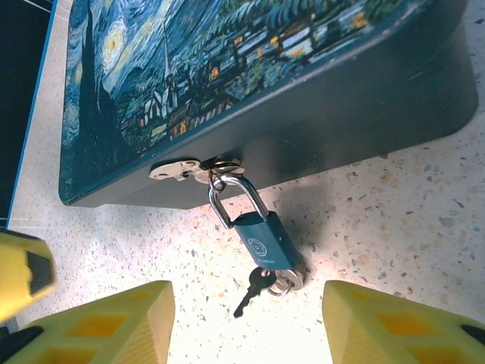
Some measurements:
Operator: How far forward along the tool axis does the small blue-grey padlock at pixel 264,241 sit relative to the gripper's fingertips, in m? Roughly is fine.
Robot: 0.03 m in the pointing direction.
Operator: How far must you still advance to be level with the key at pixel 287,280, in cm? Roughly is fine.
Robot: The key at pixel 287,280 is 3 cm ahead.
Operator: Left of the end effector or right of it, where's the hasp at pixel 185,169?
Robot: Confirmed: left.
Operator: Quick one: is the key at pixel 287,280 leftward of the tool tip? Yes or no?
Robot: No.
